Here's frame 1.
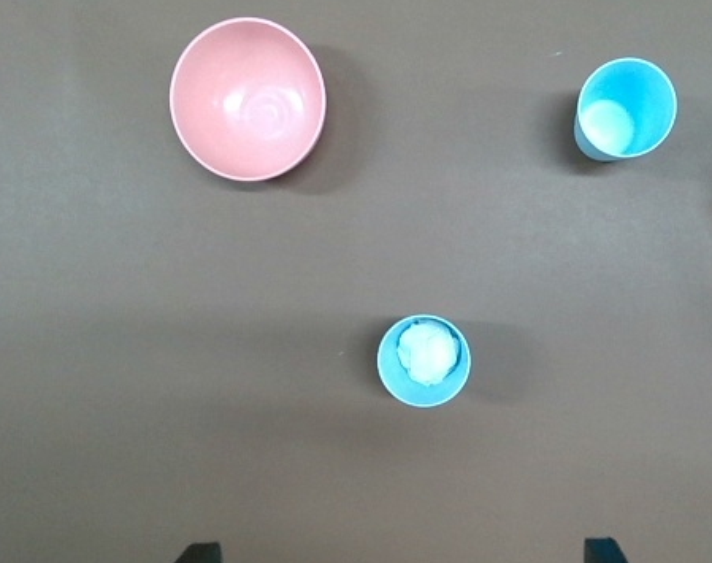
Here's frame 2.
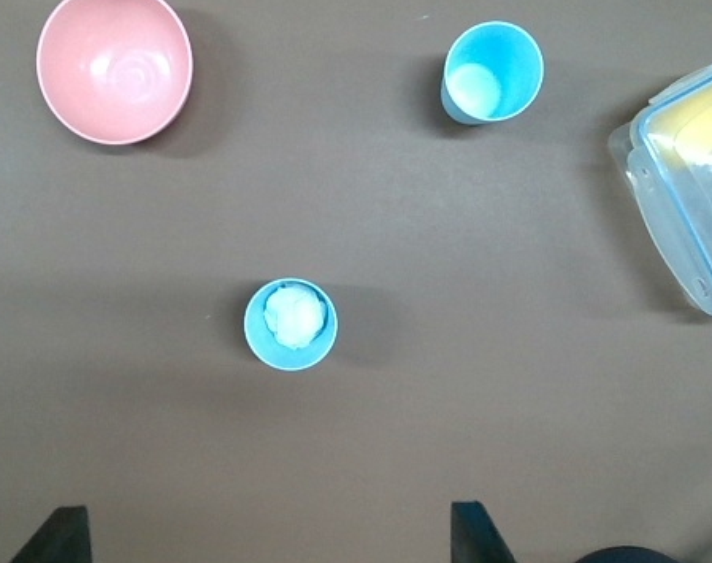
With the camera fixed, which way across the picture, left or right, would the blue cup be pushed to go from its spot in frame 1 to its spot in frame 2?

left

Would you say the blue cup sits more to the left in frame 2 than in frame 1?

yes

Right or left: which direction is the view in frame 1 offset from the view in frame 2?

left

